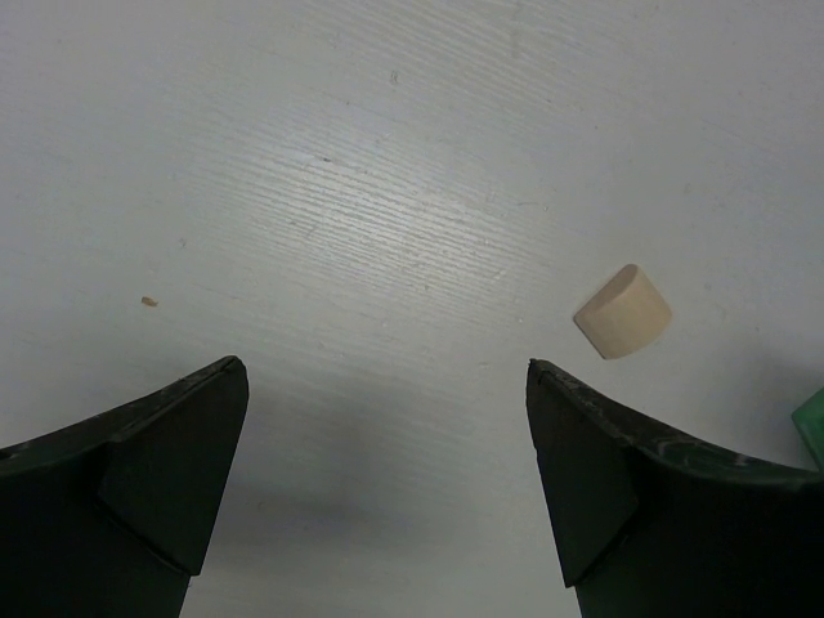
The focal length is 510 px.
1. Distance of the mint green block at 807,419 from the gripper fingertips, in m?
0.27m
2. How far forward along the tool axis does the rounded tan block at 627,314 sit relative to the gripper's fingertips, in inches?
3in
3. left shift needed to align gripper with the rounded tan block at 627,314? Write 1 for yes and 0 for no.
0
